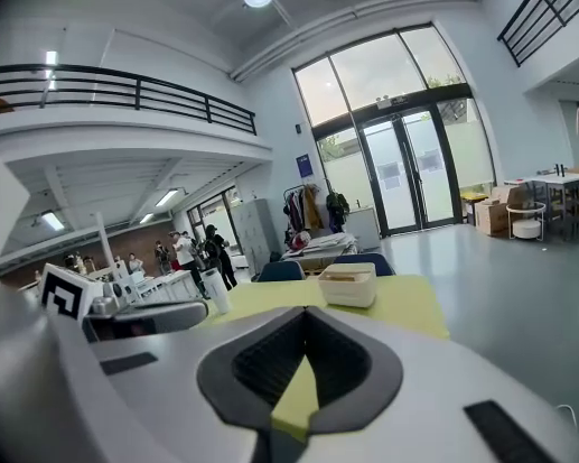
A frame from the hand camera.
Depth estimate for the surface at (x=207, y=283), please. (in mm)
roughly 821 mm

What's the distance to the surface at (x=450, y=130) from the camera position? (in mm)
roughly 2064 mm

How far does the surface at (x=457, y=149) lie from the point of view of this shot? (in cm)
roughly 209.8 cm

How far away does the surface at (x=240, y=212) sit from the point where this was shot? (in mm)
roughly 4152 mm

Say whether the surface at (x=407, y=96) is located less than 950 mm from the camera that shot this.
no

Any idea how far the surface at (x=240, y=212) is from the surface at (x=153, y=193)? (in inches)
roughly 84.7 in

